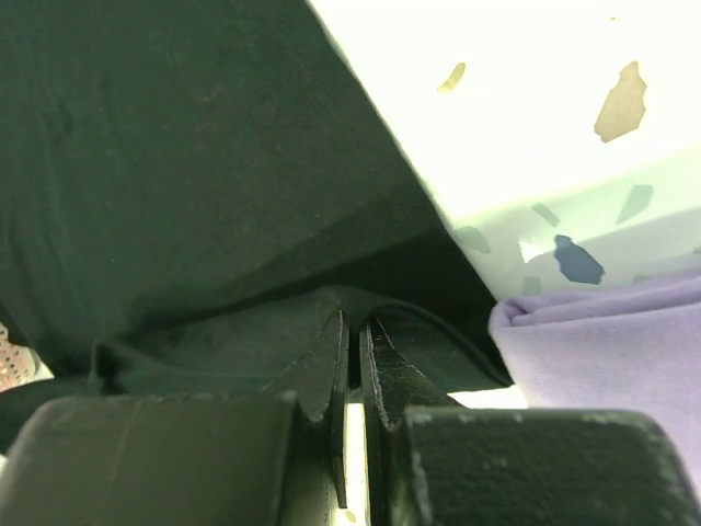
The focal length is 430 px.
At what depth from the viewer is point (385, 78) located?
0.160 metres

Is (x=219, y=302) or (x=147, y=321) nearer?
(x=219, y=302)

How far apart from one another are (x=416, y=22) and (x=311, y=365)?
12.1 centimetres

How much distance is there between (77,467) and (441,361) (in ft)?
0.574

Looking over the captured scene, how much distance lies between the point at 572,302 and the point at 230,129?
0.564ft

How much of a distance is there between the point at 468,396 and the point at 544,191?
0.100 meters

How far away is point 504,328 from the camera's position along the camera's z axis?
0.481ft

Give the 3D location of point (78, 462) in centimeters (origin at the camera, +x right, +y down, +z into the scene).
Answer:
(-2.0, 1.4, 3.1)

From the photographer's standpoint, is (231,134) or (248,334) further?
(248,334)

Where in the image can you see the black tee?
[163,143]

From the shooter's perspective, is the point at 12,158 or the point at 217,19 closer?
the point at 217,19

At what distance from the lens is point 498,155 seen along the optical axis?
0.151 meters

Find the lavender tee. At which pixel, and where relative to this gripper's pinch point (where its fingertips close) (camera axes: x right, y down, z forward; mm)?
[624, 351], offset (77, 5, -28)

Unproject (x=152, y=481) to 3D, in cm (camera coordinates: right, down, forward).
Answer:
(-1.5, 1.5, 3.0)

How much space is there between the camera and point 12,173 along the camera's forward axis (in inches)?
14.62

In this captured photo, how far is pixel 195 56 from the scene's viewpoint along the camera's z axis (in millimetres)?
205

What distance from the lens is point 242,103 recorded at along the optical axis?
20.2 centimetres

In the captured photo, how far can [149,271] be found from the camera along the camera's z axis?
1.044ft

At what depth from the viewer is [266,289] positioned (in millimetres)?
255
